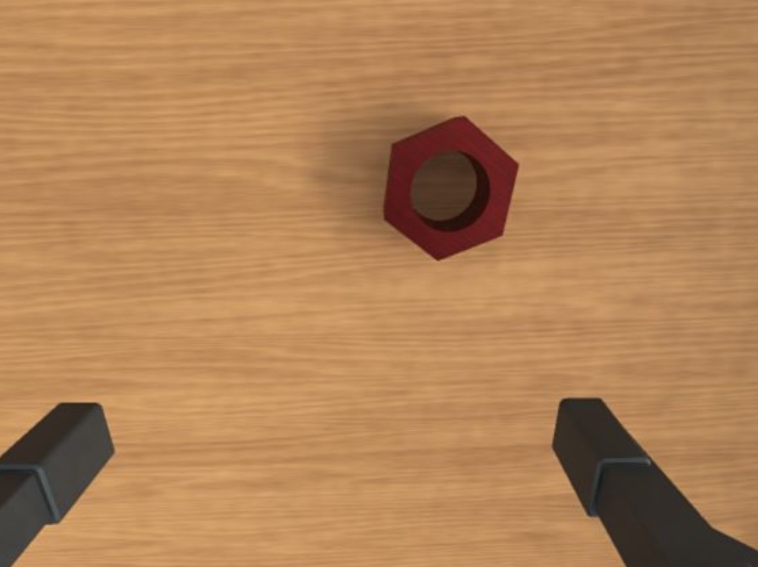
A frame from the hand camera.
From the fingertips, the distance to the nut located at (482, 205) comes to 8.7 cm.
The approach depth from the fingertips to the point at (51, 318) is about 8.1 cm.
The lateral offset of the point at (68, 97) from the gripper fingertips is 9.0 cm to the left.
Taken left-right from the claw, the point at (51, 318) is located 11.6 cm to the left.
